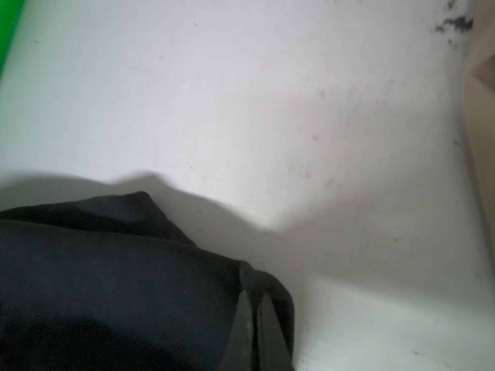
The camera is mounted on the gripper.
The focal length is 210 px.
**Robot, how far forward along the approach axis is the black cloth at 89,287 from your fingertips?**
26 mm or so.

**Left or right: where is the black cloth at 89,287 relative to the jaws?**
That's left.

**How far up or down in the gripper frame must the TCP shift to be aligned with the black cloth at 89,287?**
It's 24 mm down in the gripper's frame.

